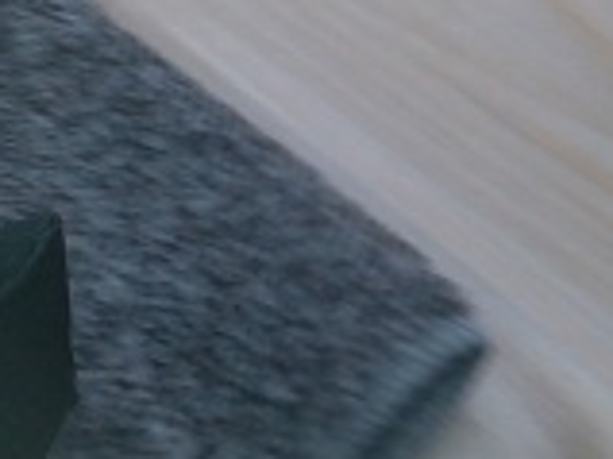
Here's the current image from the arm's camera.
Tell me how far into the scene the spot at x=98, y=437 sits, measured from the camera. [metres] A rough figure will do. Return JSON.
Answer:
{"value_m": 0.11}
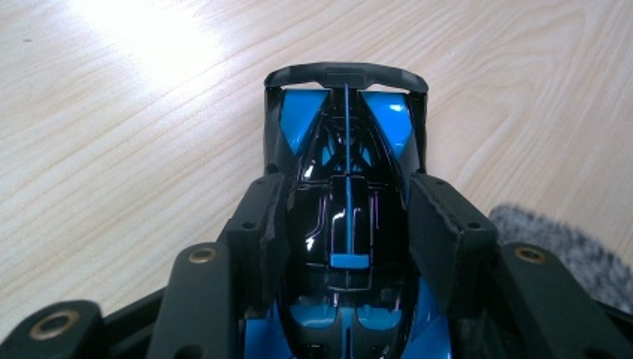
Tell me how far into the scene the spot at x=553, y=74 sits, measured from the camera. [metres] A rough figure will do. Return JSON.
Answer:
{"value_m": 0.19}
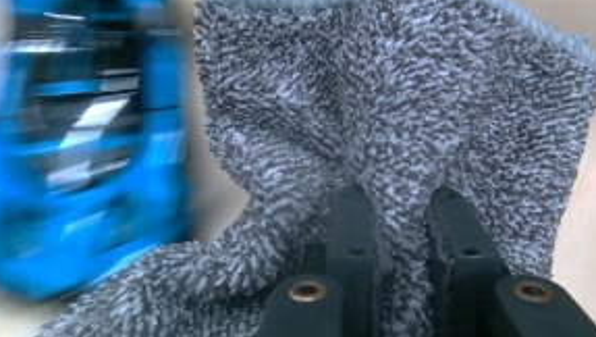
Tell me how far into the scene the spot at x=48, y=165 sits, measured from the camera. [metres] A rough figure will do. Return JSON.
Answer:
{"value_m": 0.15}
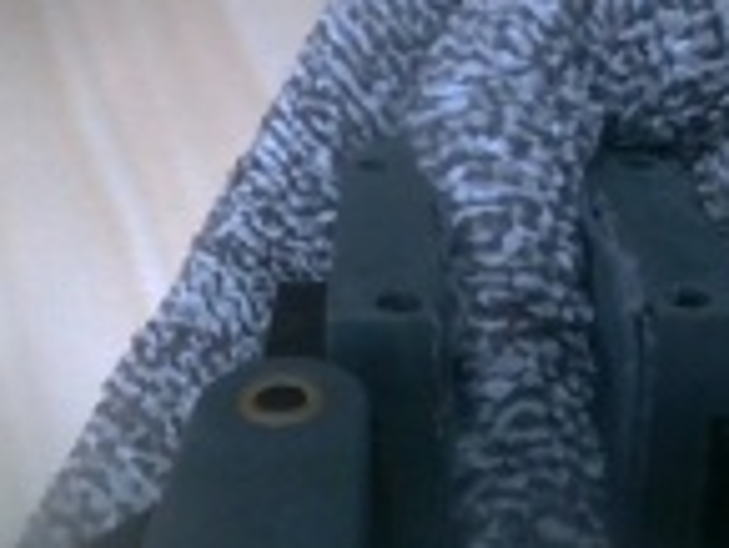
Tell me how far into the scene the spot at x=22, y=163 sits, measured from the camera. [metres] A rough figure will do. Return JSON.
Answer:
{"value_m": 0.17}
